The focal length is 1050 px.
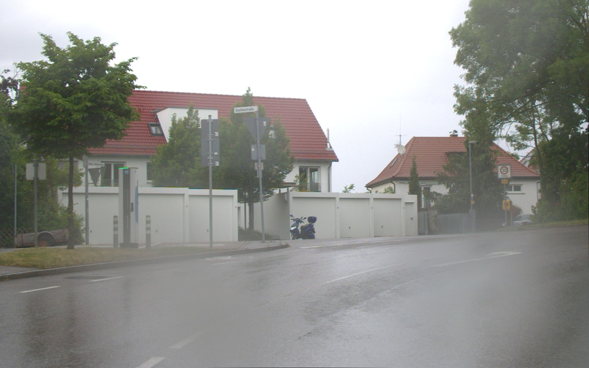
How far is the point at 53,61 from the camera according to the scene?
2185 cm

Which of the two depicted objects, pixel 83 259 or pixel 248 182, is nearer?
pixel 83 259

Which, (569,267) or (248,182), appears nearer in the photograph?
(569,267)

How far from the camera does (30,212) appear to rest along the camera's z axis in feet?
139

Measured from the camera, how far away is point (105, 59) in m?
22.5

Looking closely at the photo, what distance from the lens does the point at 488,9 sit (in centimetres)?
4295

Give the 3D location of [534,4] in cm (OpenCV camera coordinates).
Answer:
(950, -685, 4120)

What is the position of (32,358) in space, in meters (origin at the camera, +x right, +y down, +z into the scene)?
(-2.17, 1.47, 8.75)

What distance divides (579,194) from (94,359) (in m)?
40.2

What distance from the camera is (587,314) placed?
11549 millimetres

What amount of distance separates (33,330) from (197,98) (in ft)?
204

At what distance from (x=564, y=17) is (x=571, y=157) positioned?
622 inches

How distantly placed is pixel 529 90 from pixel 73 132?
81.6 feet

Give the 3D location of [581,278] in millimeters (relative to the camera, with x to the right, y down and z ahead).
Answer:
(4250, 1433, 15480)

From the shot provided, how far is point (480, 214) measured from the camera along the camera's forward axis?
6852cm

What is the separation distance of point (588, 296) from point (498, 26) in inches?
1303

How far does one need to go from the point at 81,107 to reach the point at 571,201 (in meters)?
31.7

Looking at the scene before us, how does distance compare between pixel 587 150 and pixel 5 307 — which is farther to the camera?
pixel 587 150

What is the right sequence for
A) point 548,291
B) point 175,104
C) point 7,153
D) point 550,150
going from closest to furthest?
point 548,291
point 7,153
point 550,150
point 175,104

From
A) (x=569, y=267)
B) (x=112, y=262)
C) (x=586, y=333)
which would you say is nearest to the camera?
(x=586, y=333)

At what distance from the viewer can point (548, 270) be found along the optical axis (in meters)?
16.8

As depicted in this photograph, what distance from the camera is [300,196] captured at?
56.8 metres

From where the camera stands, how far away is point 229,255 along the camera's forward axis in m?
22.7
